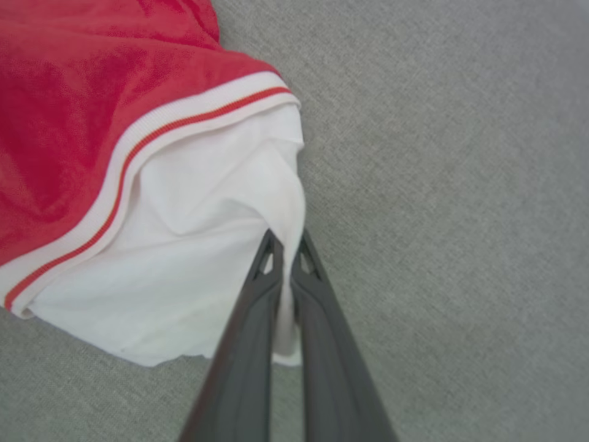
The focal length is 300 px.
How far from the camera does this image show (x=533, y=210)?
0.552 feet

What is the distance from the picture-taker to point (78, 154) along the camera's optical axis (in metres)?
0.13

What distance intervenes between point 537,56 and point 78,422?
32.4 cm

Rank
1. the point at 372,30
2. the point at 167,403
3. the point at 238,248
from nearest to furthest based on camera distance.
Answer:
1. the point at 238,248
2. the point at 167,403
3. the point at 372,30

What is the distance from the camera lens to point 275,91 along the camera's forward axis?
129mm

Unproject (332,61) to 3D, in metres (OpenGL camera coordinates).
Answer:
(0.020, 0.083, -0.156)

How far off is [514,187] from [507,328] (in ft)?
0.25

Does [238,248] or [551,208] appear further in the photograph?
[551,208]

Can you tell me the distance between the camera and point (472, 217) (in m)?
0.16

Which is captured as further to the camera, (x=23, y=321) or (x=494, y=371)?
(x=494, y=371)

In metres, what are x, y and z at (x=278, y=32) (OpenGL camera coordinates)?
(-0.008, 0.097, -0.153)

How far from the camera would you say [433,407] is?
0.500 feet

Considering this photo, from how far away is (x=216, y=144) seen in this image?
0.413 ft

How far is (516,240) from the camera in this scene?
0.17 meters

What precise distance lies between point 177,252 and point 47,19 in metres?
0.13

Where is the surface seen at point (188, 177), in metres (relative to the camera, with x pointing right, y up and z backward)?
(-0.044, 0.018, -0.123)

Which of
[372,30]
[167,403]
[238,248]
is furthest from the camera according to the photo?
[372,30]

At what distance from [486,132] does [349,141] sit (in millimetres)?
81

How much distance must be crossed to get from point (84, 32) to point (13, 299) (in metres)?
0.12

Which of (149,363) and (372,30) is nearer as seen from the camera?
(149,363)

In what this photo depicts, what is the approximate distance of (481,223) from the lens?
16.2 centimetres

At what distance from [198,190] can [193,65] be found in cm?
5.6

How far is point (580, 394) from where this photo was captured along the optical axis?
0.17 metres
